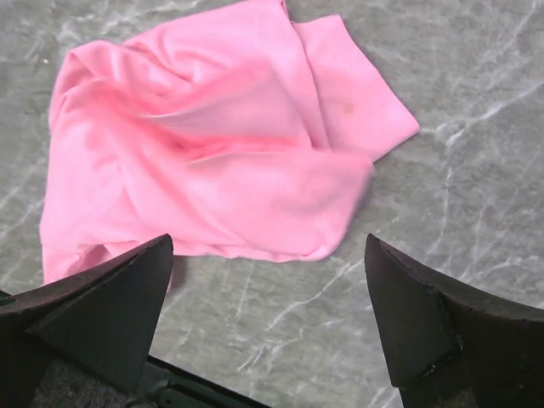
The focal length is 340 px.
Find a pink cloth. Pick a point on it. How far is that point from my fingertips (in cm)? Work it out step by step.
Where the fingertips would meet: at (266, 243), depth ≈ 14.9 cm
Pink cloth: at (227, 131), depth ≈ 30.6 cm
Ahead = object depth - fingertip depth = 30.6 - 14.9 = 15.7 cm
Right of the fingertips ≈ -4.1 cm
Down from the fingertips ≈ -8.3 cm
Distance = sqrt(ahead^2 + right^2 + down^2) = sqrt(15.7^2 + (-4.1)^2 + (-8.3)^2) = 18.2 cm
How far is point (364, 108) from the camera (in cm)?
31.6
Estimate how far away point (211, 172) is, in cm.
30.5
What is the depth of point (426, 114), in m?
0.312
